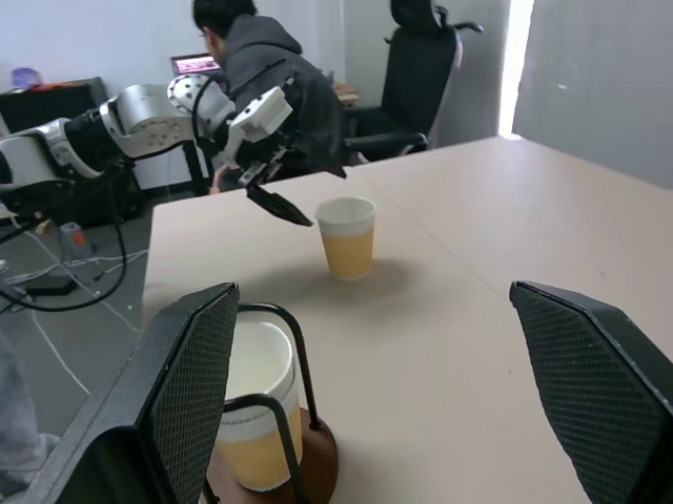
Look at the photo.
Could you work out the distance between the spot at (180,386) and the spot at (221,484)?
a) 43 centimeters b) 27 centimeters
b
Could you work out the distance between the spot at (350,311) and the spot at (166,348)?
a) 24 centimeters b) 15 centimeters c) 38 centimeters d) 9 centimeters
c
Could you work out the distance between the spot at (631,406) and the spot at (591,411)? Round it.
1 centimeter
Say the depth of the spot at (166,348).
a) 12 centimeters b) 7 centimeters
b
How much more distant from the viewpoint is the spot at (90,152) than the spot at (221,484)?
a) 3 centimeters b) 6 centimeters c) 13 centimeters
c
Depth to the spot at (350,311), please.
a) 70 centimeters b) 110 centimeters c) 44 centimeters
c
